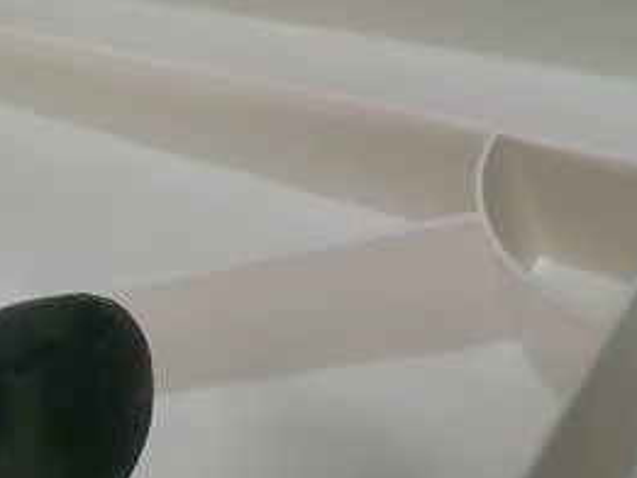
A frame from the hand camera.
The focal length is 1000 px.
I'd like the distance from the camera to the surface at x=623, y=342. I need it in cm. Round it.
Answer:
13
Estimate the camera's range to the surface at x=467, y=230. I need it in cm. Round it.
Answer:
16
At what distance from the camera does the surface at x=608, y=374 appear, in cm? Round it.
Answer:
13
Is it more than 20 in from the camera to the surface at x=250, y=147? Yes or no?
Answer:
No.
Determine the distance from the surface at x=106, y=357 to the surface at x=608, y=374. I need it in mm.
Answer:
68
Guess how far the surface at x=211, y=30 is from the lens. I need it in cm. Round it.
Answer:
25
